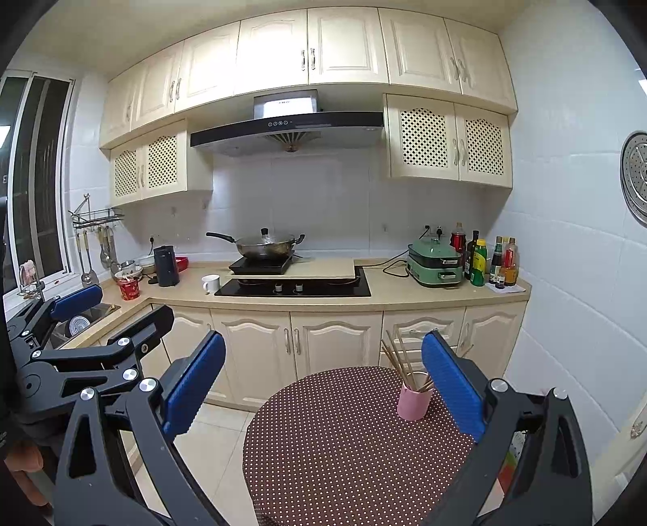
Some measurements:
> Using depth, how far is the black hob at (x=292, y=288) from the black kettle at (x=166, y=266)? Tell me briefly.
It's about 74.5 centimeters.
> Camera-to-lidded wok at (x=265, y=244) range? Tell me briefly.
Looks like 117.5 centimeters.
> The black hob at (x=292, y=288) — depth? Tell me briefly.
It's 115.2 centimeters away.
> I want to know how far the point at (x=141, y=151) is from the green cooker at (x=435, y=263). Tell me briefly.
Straight line: 178.6 centimeters.
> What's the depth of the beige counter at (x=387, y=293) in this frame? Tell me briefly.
It's roughly 109.2 centimeters from the lens.
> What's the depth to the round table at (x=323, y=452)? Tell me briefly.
Roughly 43.1 centimeters from the viewpoint.
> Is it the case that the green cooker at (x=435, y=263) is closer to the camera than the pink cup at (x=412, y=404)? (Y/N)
N
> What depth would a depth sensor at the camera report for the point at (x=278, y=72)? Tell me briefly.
Roughly 88.5 centimeters from the viewpoint.
